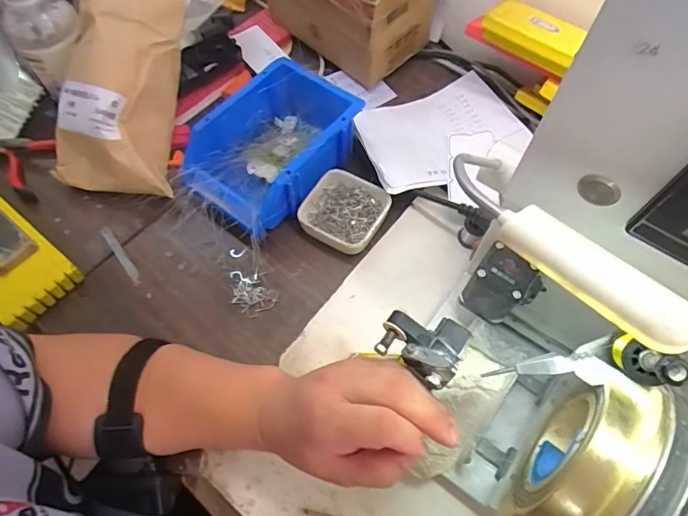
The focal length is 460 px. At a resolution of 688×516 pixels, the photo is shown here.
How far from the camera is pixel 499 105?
55.5 cm

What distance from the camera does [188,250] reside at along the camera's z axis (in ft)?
1.635

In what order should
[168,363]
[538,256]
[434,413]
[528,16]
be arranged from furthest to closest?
[528,16] > [168,363] > [434,413] > [538,256]

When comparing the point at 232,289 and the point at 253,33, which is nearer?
the point at 232,289

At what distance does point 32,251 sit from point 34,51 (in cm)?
21.6

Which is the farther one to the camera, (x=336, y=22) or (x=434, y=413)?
(x=336, y=22)

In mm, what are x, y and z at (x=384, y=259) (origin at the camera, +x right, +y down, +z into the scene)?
(43, 1, 494)

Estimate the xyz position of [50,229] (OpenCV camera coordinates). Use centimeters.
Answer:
(-32.2, -3.1, 50.7)

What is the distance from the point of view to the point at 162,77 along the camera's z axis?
1.636 feet

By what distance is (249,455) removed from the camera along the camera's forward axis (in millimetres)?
407

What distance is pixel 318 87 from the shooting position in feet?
1.697

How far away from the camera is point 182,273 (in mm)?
489

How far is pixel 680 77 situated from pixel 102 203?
534 mm

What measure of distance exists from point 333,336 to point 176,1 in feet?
1.314

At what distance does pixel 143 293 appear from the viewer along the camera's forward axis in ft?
1.552

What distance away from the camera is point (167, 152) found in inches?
21.58

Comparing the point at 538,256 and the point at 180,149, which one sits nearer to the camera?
the point at 538,256

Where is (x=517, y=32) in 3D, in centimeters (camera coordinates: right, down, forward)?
(17.6, -22.9, 46.9)

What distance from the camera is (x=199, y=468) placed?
1.315ft

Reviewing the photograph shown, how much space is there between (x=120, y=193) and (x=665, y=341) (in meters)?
0.512

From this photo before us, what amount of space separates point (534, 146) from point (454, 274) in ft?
0.796

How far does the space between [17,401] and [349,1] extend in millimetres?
504

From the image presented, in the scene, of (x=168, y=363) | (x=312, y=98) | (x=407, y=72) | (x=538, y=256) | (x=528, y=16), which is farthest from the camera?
(x=407, y=72)
